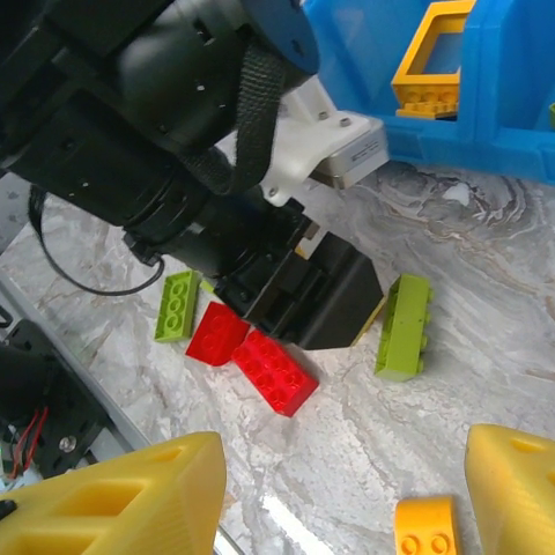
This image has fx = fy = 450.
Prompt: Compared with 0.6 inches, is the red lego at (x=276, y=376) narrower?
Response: no

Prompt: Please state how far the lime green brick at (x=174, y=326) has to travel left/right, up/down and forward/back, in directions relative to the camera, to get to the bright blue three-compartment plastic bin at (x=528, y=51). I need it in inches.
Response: right: 10.4 inches, up: 7.4 inches, back: 3.9 inches

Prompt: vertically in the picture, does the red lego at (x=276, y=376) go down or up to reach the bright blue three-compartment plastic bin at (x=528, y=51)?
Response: up

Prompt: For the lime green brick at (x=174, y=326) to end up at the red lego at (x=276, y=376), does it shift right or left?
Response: right

